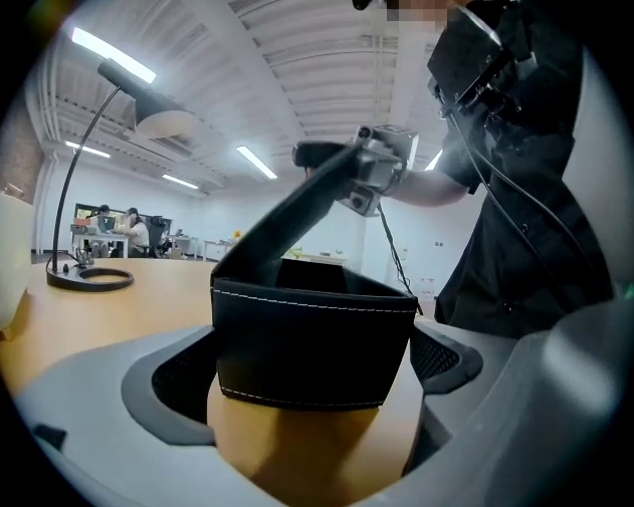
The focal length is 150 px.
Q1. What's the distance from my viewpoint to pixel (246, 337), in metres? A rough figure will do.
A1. Roughly 0.07 metres

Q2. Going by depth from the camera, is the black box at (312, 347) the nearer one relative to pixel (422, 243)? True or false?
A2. True

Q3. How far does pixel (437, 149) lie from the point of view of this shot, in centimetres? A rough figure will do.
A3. Roughly 207 centimetres

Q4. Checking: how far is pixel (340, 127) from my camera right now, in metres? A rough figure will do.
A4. Roughly 2.16 metres

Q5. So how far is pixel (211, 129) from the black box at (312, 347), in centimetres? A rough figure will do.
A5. Roughly 388 centimetres

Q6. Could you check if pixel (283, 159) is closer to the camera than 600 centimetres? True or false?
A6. True

